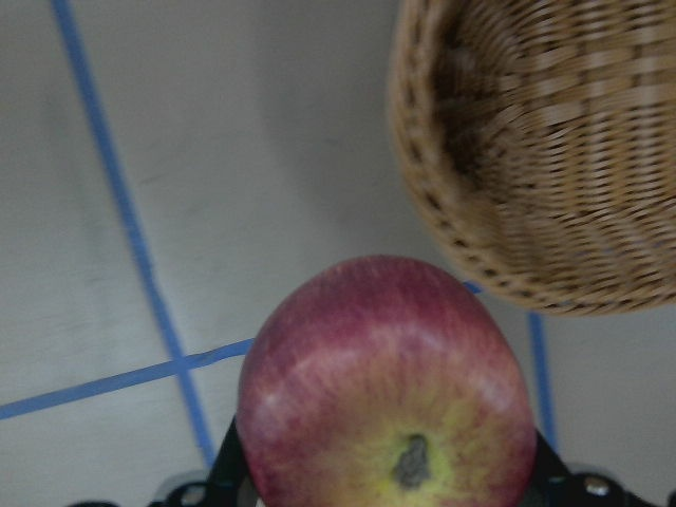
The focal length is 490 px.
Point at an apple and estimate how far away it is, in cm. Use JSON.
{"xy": [383, 395], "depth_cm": 10.4}
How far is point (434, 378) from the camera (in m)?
0.104
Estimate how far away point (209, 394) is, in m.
0.327
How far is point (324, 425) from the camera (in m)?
0.106
